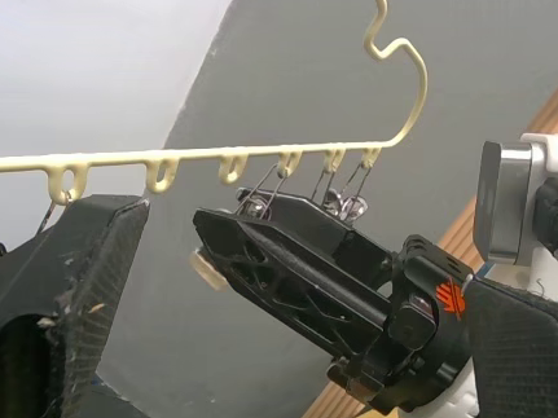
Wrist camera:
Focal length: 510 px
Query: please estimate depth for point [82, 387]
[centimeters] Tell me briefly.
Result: The z-distance from the camera to point [82, 387] is 7.4 centimeters.
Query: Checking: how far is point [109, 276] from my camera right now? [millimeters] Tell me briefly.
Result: Point [109, 276] is at a depth of 78 millimeters.
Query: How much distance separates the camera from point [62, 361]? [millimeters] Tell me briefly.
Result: Seen from the camera, point [62, 361] lies at a depth of 65 millimeters.
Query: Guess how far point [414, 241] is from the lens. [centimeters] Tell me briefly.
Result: Point [414, 241] has a depth from the camera of 18.6 centimeters.
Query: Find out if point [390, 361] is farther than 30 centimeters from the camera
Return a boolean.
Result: false
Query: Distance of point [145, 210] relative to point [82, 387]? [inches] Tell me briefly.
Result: distance from point [82, 387] to point [145, 210] is roughly 1.5 inches
